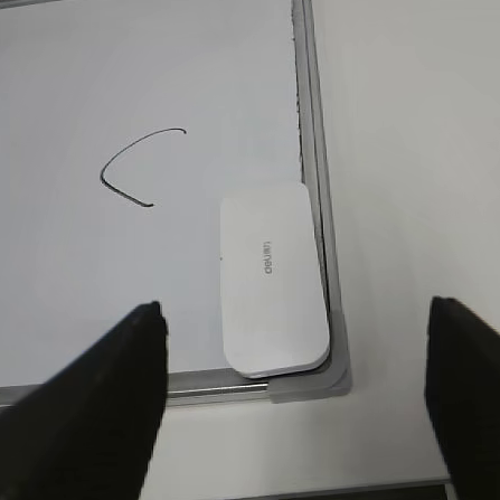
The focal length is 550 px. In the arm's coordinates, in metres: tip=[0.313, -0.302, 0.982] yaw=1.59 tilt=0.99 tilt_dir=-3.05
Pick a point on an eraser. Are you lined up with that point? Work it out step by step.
Eraser: at (271, 277)
Spot straight below the gripper: (328, 474)
Gap right in the image ≈ -0.029 m
Gap up in the image ≈ 0.109 m
Image right, in the arm's axes = (cos(yaw), sin(yaw)) = (cos(1.59), sin(1.59)) = (-0.019, 1.000)
Image up, in the arm's axes = (-sin(yaw), cos(yaw)) = (-1.000, -0.019)
Move = gap right * image right + gap up * image up = -0.029 * (-0.019, 1.000) + 0.109 * (-1.000, -0.019) = (-0.108, -0.031) m
Target = tip + move = (0.313, -0.302) + (-0.108, -0.031) = (0.205, -0.333) m
Length of the move = sqrt((-0.108)^2 + (-0.031)^2) = 0.112 m
Lined up (within 0.02 m)? 0.112 >= 0.02, so no
